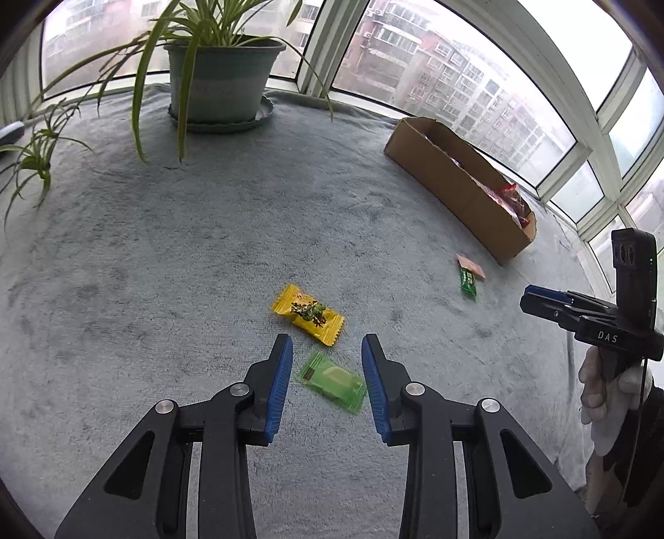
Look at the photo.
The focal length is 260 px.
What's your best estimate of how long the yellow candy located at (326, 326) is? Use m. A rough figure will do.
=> 0.05 m
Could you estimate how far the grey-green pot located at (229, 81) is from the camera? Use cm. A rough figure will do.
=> 20 cm
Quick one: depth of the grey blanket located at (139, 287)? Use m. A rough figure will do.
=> 0.14 m
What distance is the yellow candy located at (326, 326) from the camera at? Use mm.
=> 173 mm
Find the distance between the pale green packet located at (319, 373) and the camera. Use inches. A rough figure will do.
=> 6 in
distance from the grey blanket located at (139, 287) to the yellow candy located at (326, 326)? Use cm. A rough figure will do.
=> 14 cm
